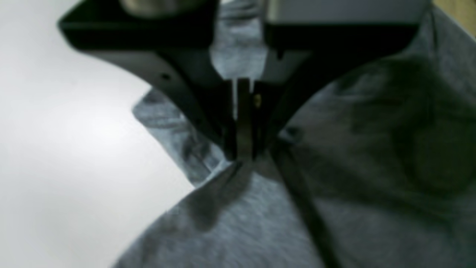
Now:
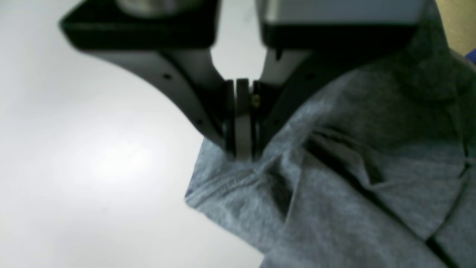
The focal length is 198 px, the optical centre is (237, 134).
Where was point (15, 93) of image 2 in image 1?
out of view
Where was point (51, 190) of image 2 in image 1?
[33, 61]
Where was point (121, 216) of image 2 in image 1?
[95, 90]
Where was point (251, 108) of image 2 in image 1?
on the gripper
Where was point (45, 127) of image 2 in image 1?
[45, 10]
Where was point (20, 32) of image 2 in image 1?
out of view
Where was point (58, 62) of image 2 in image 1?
out of view
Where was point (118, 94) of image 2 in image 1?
out of view
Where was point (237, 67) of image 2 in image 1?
out of view
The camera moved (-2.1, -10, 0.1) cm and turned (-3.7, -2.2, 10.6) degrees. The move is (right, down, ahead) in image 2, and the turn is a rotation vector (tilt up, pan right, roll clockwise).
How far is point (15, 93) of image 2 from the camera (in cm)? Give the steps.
In image 1: out of view, so can't triangulate
Depth by eye: about 22.4 cm
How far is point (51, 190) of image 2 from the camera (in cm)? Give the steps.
In image 1: (33, 61)
Lens distortion: small
With the camera's turn undone = (33, 61) rotated by (3.7, 2.2, -10.6) degrees = (34, 87)
Parallax in y = 87 - 190 = -103 px
Pixels from centre = 87 - 134 = -47 px
Depth = (focal length * move down - pixels from centre * move ahead) / parallax = (198 * (-10) - (-47) * 0.1) / (-103) = (-1980 - (-4.7)) / (-103) = -1975.3 / (-103) = 19.2 cm
